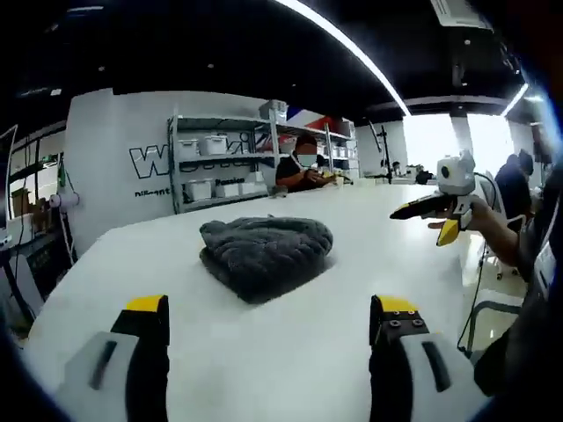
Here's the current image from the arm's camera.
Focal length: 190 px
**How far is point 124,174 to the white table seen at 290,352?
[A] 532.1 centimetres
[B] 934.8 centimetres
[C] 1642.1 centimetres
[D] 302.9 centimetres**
D

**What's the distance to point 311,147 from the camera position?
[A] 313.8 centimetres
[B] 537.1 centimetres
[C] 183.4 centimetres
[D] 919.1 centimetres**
C

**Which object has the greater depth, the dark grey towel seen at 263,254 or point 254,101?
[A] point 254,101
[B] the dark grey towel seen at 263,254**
A

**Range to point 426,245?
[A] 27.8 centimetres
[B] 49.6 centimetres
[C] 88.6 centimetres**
A

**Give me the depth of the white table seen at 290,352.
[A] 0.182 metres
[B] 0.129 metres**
B

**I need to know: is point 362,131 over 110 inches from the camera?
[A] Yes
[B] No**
A

